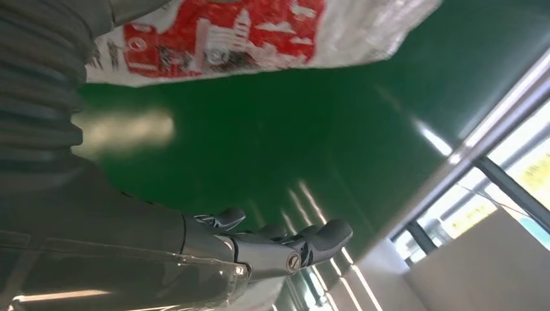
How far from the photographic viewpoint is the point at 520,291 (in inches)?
36.44
